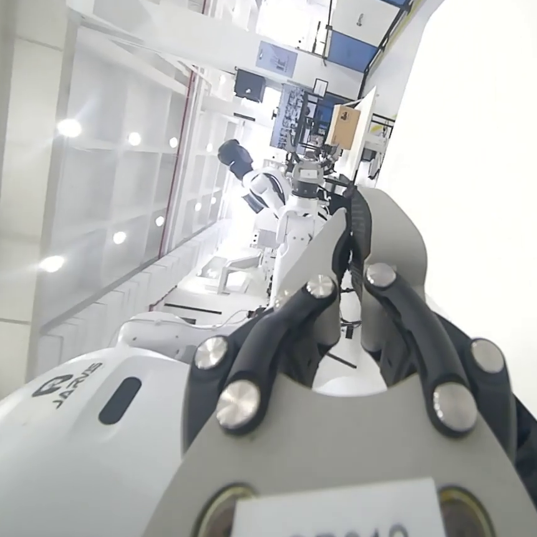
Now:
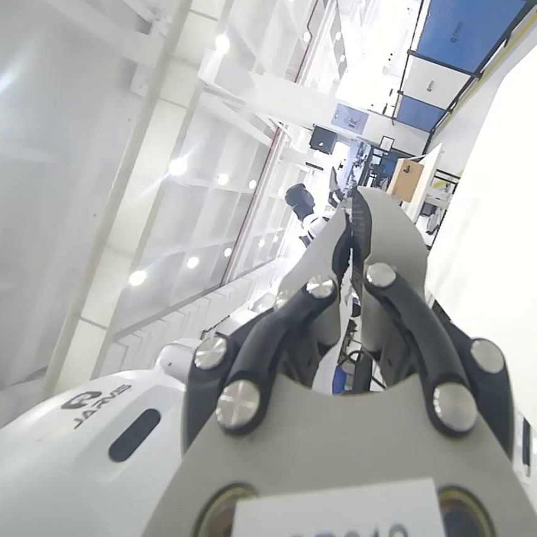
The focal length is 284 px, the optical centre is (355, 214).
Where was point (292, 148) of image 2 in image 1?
[214, 96]
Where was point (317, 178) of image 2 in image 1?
[249, 130]
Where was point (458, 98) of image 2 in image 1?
[389, 33]
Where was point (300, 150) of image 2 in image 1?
[224, 98]
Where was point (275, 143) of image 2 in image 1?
[192, 91]
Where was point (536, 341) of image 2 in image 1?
[457, 258]
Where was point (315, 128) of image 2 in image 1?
[238, 71]
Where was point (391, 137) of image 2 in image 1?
[325, 79]
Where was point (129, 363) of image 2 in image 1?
[71, 352]
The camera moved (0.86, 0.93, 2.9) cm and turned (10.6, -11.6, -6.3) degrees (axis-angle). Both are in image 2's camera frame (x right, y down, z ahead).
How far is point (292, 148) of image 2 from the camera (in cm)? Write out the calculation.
In image 1: (214, 96)
Lens distortion: small
Without the rotation = (214, 96) rotated by (-10.6, 11.6, 6.3) degrees = (295, 150)
Parallax in x = 295 − 292 = 3 px, too small to triangulate
Estimated depth ≈ 581.6 cm
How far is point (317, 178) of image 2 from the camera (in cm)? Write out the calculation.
In image 1: (249, 130)
Lens distortion: small
Without the rotation = (249, 130) rotated by (-10.6, 11.6, 6.3) degrees = (320, 180)
Parallax in x = 320 − 317 = 3 px, too small to triangulate
Estimated depth ≈ 577.8 cm
